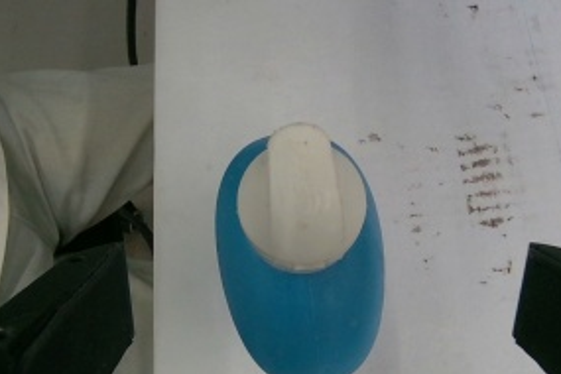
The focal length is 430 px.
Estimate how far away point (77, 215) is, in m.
0.490
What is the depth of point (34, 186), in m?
0.448
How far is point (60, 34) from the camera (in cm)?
109.2
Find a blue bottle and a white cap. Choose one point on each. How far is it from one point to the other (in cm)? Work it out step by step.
Blue bottle: pixel (300, 233), depth ≈ 10.2 cm
White cap: pixel (302, 201), depth ≈ 10.0 cm
Offset across the image ≈ 0.7 cm
Depth offset = 10.2 - 10.0 = 0.2 cm
Straight-line distance = sqrt(offset across the image^2 + depth offset^2) = sqrt(0.7^2 + 0.2^2) = 0.7 cm
